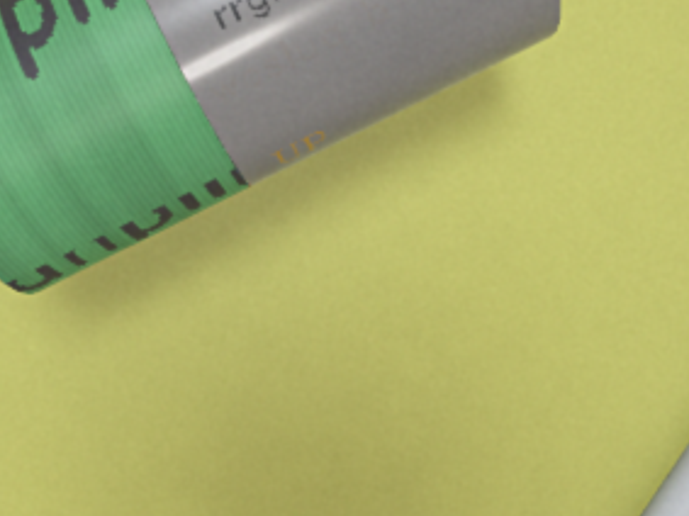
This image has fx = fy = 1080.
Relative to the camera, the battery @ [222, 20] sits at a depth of 96 mm.
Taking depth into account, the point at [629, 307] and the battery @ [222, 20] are 80 mm apart.
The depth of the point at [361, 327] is 148 mm.
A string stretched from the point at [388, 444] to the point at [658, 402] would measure 38 mm.
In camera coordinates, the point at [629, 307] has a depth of 153 mm.
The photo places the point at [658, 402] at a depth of 160 mm.
